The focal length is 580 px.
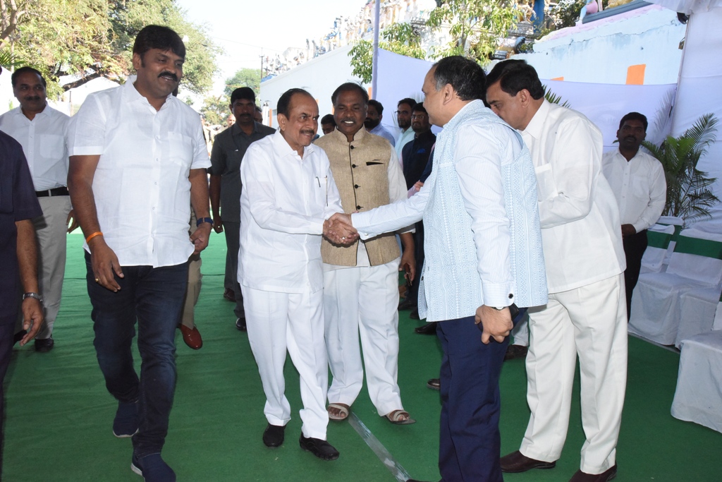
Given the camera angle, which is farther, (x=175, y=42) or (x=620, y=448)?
(x=620, y=448)

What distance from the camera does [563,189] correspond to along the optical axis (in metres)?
2.57

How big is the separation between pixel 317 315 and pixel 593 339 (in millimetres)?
1335

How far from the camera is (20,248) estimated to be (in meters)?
2.08

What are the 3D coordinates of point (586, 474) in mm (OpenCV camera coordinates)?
(1061, 1099, 2740)

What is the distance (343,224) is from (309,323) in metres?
0.53

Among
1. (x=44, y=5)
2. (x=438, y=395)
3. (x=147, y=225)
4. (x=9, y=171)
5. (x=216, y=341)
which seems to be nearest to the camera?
(x=9, y=171)

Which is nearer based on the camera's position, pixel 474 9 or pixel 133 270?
pixel 133 270

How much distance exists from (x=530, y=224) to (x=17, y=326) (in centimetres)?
407

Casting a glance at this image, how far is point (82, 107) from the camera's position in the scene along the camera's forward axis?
2451mm

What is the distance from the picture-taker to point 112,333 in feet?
8.71

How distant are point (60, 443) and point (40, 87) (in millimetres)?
2859

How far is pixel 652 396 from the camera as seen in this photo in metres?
3.92

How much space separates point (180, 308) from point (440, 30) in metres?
12.2

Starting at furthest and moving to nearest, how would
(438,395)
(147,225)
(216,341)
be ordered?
(216,341)
(438,395)
(147,225)

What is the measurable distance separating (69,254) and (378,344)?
6.78 meters

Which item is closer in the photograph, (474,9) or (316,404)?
(316,404)

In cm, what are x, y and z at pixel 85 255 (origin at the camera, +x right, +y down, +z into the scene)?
(-129, 7, 272)

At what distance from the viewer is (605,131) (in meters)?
7.64

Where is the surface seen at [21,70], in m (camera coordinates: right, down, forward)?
(-2.58, -1.29, 4.41)

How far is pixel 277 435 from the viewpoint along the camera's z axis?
309 cm

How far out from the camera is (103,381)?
386 centimetres

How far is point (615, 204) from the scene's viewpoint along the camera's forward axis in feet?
9.05
